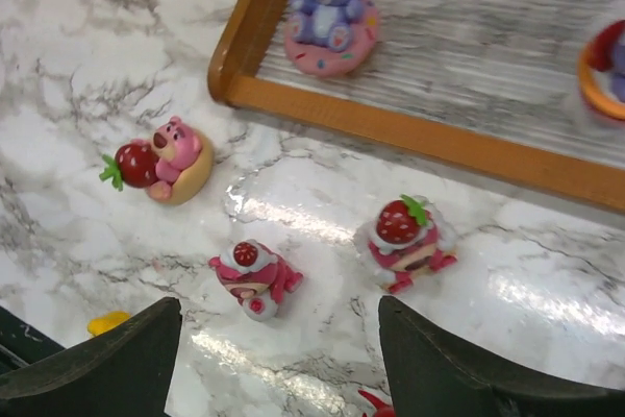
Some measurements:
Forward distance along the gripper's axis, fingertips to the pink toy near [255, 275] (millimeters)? Estimated 58 mm.
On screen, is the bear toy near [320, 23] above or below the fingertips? In the image, the bear toy near [320, 23] is above the fingertips.
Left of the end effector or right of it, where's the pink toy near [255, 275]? Left for the pink toy near [255, 275].
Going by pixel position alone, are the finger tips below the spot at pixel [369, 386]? No.
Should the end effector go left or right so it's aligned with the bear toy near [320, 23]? Confirmed: right.
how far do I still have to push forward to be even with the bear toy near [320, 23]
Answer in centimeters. That'd be 18.3 cm.
